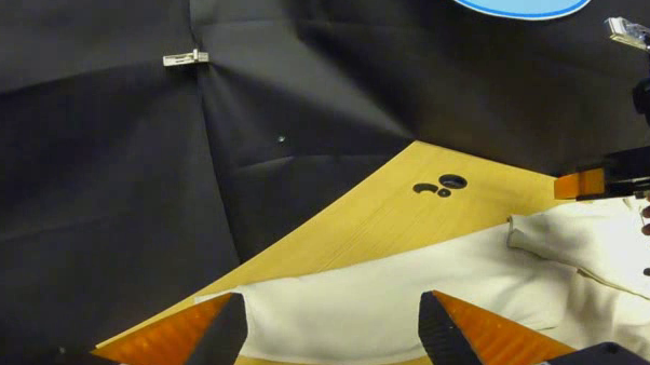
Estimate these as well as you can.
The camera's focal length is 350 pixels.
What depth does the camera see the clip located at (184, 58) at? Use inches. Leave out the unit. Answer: 25.0
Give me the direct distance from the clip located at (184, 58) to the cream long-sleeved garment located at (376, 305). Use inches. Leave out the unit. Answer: 24.7
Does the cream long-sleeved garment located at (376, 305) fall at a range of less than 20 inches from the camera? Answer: yes
